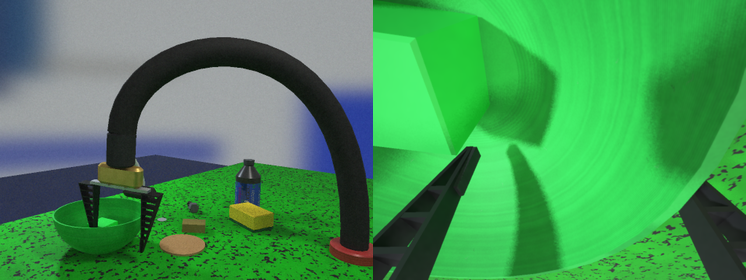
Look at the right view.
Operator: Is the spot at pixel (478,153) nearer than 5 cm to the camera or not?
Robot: No
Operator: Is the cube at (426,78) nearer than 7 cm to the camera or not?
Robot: Yes
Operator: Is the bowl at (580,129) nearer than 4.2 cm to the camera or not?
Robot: No
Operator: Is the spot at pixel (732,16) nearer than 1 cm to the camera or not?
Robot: No
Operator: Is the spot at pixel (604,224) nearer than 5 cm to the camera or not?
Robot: No
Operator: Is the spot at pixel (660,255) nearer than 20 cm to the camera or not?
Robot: No
